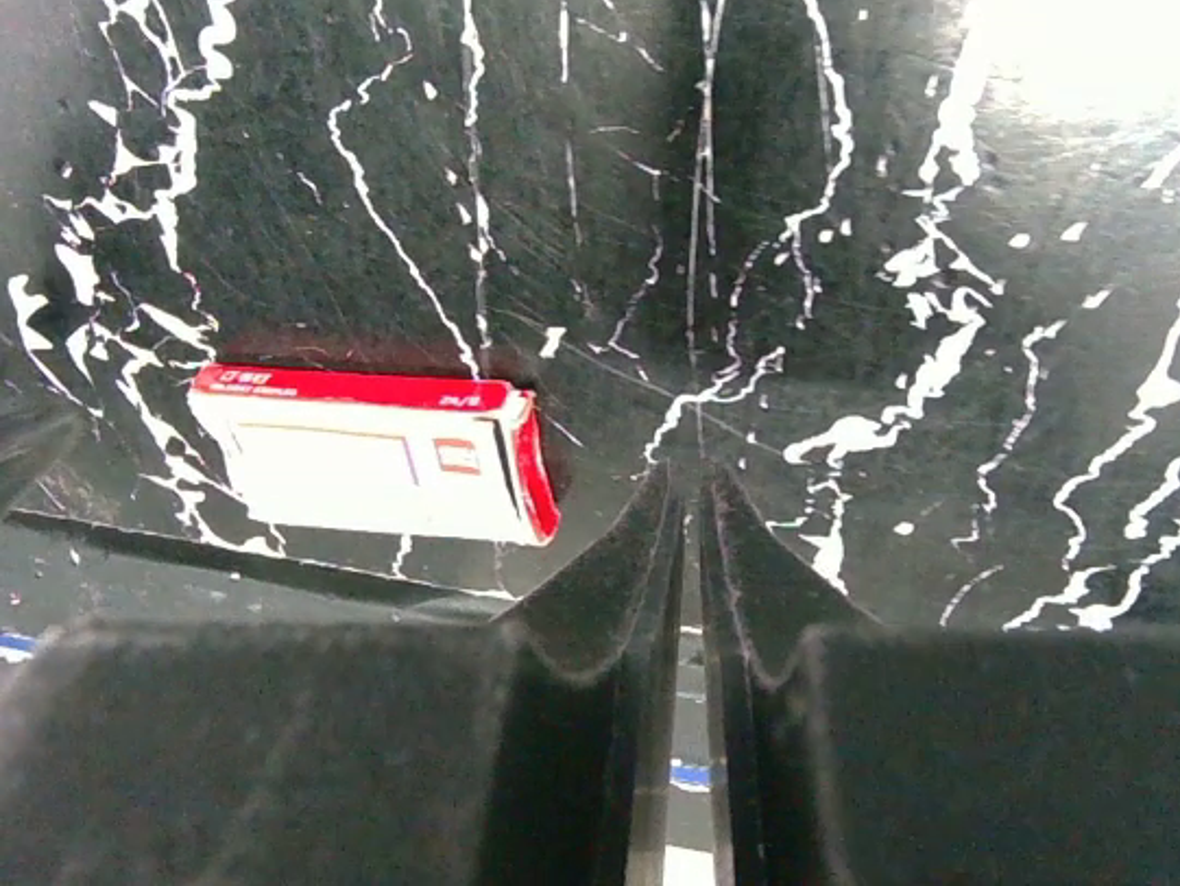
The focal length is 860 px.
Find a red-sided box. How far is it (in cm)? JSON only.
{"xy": [341, 450], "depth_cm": 17.9}
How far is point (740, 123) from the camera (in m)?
0.135
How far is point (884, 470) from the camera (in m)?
0.178
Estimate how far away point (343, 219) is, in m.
0.157
